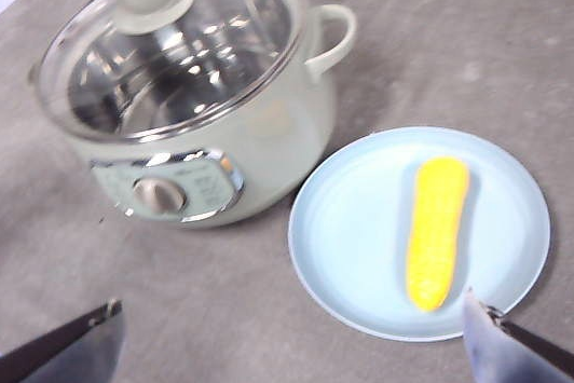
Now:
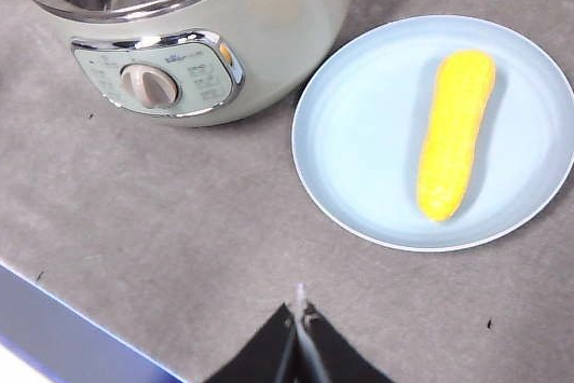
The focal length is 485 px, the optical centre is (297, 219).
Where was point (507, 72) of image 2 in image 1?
[480, 174]
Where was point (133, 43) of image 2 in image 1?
[146, 161]
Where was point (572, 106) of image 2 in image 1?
[541, 203]
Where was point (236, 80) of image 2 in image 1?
[237, 187]
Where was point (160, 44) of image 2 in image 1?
[170, 161]
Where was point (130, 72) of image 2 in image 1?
[141, 185]
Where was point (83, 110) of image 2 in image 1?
[94, 215]
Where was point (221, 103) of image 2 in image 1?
[223, 207]
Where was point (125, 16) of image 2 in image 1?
[141, 139]
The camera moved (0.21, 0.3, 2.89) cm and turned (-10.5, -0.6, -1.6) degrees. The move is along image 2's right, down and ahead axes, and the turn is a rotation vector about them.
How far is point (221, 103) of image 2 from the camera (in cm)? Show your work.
In image 1: (223, 207)
Lens distortion: small
Corrected for the turn = (223, 207) rotated by (10.5, 0.6, 1.6) degrees = (228, 115)
Disparity in y = 115 - 103 = 12 px
Pixels from centre = 115 - 219 = -104 px
Depth = (focal length · move down - pixels from centre · move ahead) / disparity = (485 · 0.3 - (-104) · 2.89) / 12 = (145.5 - (-300.56)) / 12 = 446.06 / 12 = 37.2 cm
